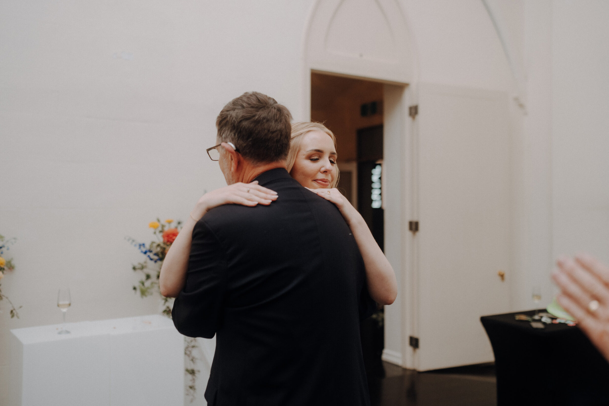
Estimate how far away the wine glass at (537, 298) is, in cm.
315.2
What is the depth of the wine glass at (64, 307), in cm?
244.7
